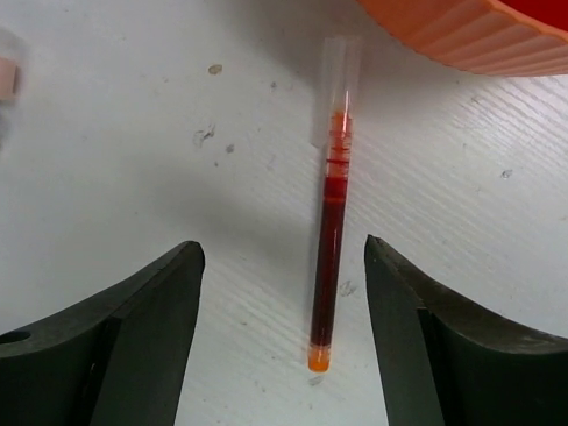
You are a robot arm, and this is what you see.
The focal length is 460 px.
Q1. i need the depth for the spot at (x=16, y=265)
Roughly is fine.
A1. From the lens, the spot at (x=16, y=265) is about 198mm away.

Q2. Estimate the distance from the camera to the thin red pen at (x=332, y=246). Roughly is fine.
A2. The thin red pen at (x=332, y=246) has a depth from the camera of 188mm.

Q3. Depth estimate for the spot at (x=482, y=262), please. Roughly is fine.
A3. The estimated depth of the spot at (x=482, y=262) from the camera is 194mm.

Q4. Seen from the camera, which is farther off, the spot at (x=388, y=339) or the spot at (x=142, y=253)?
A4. Depth comparison of the spot at (x=388, y=339) and the spot at (x=142, y=253): the farther is the spot at (x=142, y=253).

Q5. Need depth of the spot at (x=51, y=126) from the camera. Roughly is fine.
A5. Measured from the camera, the spot at (x=51, y=126) is 185mm away.

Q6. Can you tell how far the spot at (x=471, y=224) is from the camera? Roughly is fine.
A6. The depth of the spot at (x=471, y=224) is 190mm.

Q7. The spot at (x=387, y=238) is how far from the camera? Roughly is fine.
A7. The spot at (x=387, y=238) lies at roughly 192mm from the camera.

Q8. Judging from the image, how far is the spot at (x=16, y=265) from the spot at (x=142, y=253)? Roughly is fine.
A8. As the crow flies, the spot at (x=16, y=265) to the spot at (x=142, y=253) is 54mm.

